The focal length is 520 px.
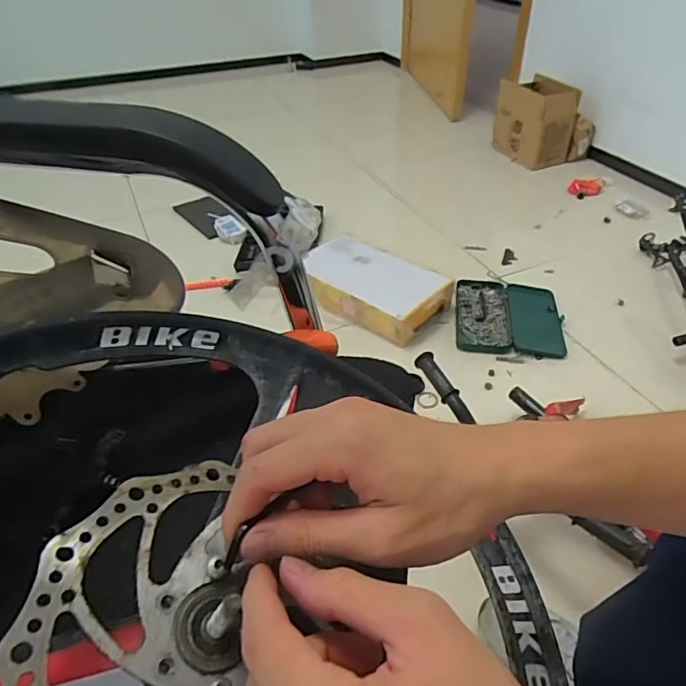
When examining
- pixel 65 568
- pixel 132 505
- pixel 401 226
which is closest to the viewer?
pixel 65 568

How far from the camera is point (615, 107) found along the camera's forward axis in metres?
1.794

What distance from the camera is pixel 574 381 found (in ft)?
3.604

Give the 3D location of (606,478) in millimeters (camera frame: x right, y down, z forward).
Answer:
(117, 60, 226)

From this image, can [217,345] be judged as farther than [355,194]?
No

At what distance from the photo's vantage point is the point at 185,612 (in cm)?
22.9

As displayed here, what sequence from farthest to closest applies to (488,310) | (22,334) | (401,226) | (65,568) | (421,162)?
(421,162) → (401,226) → (488,310) → (22,334) → (65,568)

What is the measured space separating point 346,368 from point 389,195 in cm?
148.6

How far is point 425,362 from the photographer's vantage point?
830mm

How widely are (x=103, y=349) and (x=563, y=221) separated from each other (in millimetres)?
1582

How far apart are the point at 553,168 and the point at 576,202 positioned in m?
0.258

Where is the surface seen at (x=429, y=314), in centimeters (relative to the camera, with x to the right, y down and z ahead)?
(19.7, -6.5, 117.1)

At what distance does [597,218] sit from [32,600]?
5.684ft

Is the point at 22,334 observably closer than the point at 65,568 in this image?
No

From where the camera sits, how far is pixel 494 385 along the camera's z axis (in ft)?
3.508

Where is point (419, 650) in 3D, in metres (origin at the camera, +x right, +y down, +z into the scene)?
(0.026, 0.103, 0.174)

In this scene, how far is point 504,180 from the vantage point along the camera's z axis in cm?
186.4

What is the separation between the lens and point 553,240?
1.500 m

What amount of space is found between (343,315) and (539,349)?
45.4cm

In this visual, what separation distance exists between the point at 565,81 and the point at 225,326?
73.18 inches

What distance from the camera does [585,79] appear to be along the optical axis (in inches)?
68.82

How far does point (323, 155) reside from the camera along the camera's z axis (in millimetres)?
1805

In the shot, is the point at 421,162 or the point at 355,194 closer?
the point at 355,194
